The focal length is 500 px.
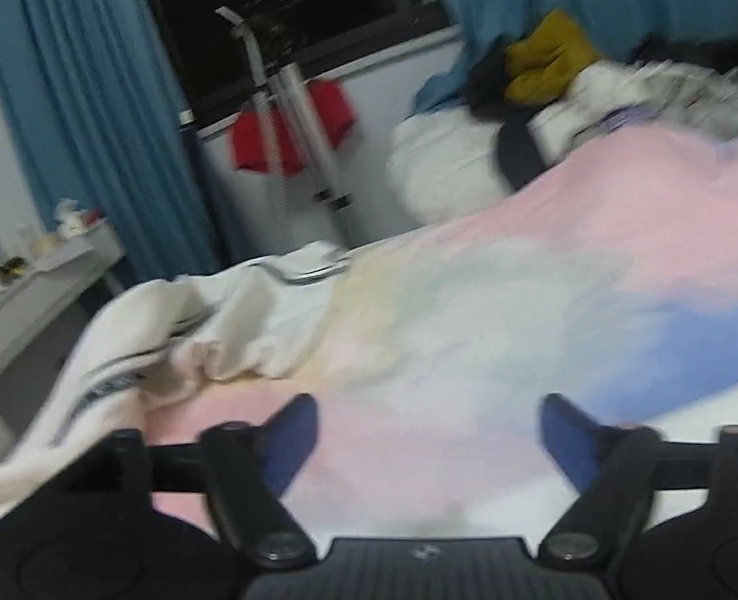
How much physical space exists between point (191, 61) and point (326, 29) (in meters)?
0.52

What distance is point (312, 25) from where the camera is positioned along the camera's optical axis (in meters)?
1.51

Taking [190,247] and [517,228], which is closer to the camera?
[517,228]

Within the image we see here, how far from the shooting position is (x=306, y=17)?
1.50m

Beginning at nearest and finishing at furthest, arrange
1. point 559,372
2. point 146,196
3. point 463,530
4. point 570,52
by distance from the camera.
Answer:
point 463,530
point 559,372
point 570,52
point 146,196

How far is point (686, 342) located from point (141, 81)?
1.73 meters

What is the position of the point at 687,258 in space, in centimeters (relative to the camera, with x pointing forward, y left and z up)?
(34.1, -25.5, 3.3)

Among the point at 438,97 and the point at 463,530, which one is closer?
the point at 463,530

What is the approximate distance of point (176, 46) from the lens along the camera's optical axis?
156.6 cm

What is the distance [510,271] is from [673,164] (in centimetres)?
20.6

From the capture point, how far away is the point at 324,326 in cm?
50.6

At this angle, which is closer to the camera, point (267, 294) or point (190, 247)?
point (267, 294)

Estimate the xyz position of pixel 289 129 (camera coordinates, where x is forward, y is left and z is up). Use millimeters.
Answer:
(1290, 224, 458)

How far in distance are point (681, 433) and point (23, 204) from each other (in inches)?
87.32

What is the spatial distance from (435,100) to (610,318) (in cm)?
105.9

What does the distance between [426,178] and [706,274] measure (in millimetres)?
772

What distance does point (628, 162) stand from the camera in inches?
17.33

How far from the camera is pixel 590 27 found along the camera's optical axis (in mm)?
1176

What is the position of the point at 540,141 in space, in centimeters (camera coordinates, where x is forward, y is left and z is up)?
(94.6, -34.8, 32.7)

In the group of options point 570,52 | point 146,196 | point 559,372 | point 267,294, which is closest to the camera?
point 559,372

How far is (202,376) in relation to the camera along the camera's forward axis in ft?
1.63

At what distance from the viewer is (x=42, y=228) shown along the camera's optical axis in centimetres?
175.7

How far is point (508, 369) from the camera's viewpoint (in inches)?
13.91
